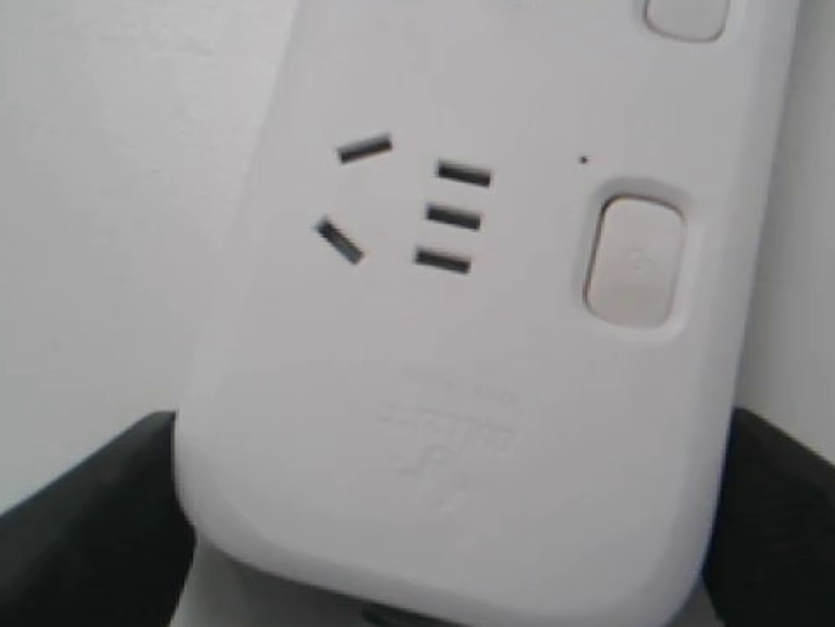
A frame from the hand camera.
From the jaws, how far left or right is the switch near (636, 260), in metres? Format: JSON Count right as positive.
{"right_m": 0.024}
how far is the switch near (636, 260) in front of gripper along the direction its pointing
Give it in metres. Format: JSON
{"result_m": 0.005}
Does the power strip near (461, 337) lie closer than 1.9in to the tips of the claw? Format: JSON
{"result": true}
